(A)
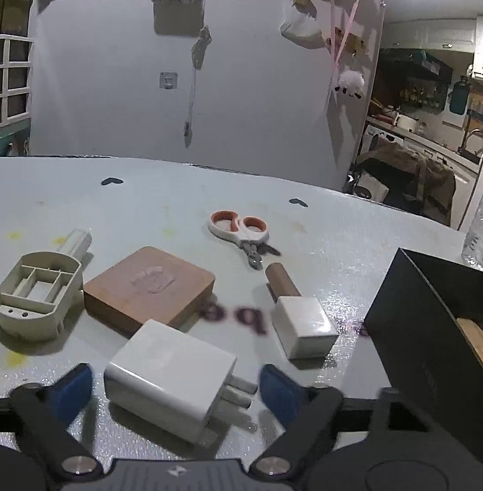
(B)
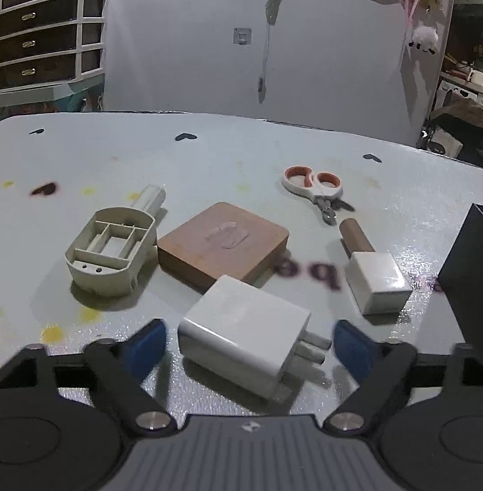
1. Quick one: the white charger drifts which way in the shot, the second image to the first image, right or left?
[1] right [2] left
[2] left
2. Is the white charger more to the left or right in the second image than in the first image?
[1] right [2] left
[1] right
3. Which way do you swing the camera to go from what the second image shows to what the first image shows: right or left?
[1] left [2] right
[2] right
